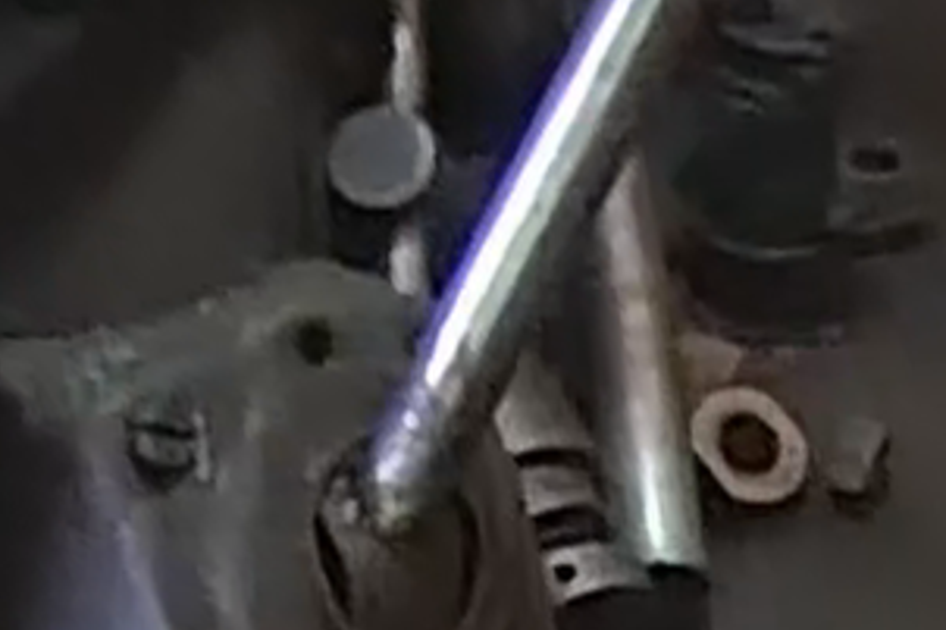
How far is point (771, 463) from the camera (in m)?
0.554
